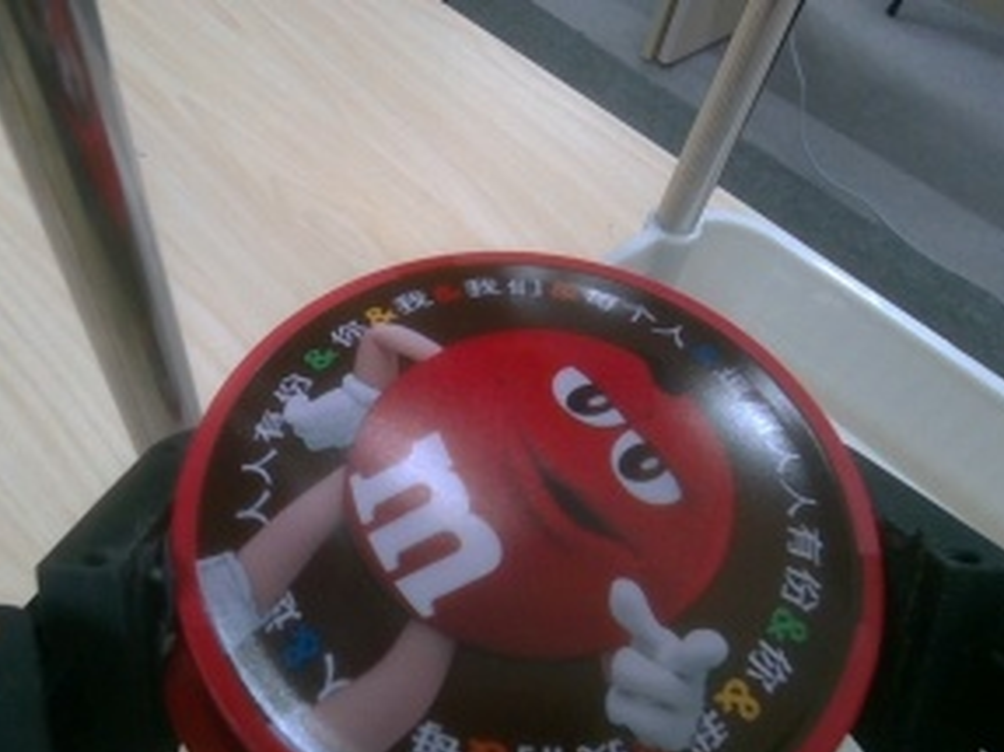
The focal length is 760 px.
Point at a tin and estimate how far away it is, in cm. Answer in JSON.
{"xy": [522, 547], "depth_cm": 7.2}
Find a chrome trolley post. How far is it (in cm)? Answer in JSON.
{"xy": [82, 211], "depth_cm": 8.5}
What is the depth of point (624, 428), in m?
0.080
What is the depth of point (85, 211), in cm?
8.5
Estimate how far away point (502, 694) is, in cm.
6.5
